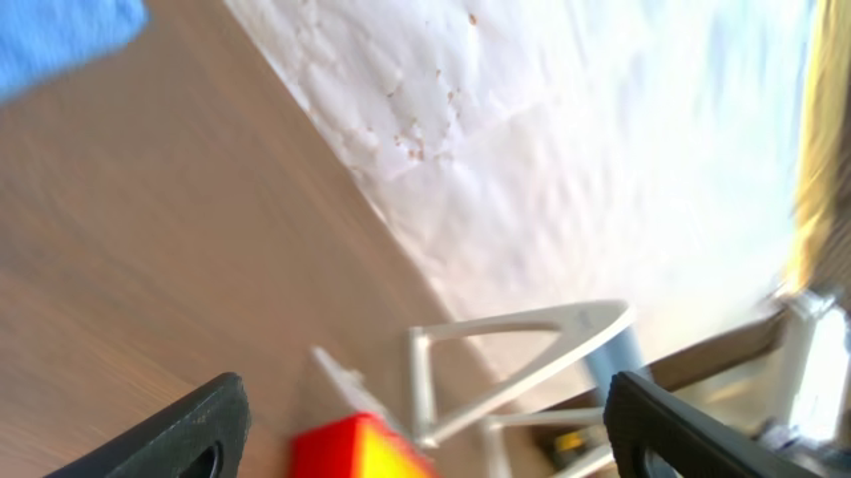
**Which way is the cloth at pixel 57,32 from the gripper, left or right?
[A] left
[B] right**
A

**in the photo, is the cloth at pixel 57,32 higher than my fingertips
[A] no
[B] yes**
B

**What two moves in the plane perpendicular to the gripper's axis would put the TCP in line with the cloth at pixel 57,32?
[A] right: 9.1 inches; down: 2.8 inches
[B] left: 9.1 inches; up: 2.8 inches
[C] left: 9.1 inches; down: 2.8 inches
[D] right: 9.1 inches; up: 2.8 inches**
B

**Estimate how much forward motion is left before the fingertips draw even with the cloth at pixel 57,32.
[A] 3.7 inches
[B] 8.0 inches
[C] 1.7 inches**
B

